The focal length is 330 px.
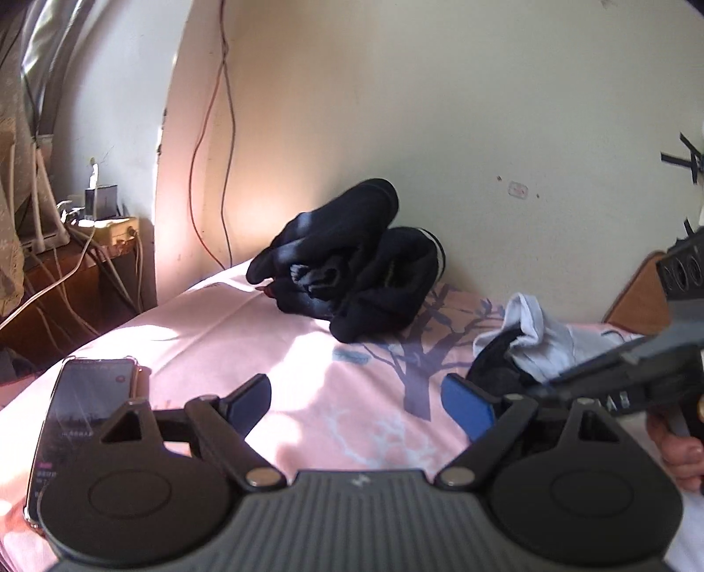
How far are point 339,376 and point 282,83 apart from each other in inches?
20.32

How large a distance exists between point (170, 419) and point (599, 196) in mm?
678

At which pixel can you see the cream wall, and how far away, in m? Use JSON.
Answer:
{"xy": [440, 132], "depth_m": 0.488}

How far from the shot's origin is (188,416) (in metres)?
0.080

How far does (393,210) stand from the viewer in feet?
1.404

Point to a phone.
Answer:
(75, 414)

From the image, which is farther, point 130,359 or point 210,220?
point 210,220

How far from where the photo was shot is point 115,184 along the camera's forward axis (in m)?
0.436

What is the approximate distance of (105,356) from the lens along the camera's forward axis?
0.790 feet

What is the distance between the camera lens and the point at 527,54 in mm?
399

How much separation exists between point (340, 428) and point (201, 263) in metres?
0.539

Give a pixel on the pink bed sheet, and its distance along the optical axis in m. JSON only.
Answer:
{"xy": [220, 343], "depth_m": 0.306}

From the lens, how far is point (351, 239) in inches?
13.62

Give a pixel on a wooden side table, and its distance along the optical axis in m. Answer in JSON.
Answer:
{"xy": [79, 282], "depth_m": 0.360}

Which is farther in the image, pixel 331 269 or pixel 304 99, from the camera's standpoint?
pixel 304 99

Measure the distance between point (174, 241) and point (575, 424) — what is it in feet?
2.079

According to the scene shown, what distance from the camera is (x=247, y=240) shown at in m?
0.617

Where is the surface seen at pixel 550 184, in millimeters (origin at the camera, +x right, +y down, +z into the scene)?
(339, -210, 485)

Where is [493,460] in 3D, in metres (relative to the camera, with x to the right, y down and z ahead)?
(0.030, 0.036, 0.064)

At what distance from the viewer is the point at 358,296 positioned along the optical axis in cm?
35.4
